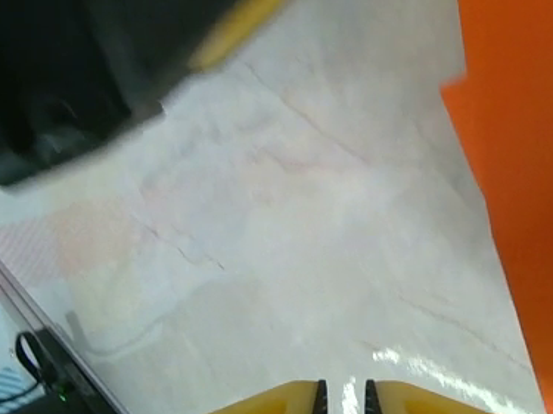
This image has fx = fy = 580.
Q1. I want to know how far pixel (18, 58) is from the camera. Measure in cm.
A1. 6.9

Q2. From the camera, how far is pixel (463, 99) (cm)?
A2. 10.0

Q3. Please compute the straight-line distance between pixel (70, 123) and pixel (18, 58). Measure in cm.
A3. 0.9

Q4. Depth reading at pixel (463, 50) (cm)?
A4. 9.7

